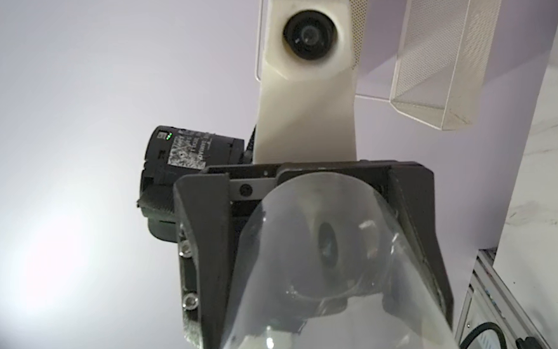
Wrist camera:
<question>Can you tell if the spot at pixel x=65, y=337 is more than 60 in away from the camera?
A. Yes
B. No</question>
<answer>B. No</answer>
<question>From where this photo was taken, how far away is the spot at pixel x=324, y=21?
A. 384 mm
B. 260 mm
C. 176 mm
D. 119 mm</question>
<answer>C. 176 mm</answer>
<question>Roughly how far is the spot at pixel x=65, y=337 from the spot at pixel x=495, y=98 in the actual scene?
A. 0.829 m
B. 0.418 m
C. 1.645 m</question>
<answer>A. 0.829 m</answer>
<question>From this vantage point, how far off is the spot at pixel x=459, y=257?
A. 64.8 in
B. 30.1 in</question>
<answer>B. 30.1 in</answer>
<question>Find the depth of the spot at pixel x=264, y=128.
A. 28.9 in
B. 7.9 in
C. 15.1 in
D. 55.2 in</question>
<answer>B. 7.9 in</answer>
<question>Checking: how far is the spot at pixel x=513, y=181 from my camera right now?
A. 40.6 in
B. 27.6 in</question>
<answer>B. 27.6 in</answer>
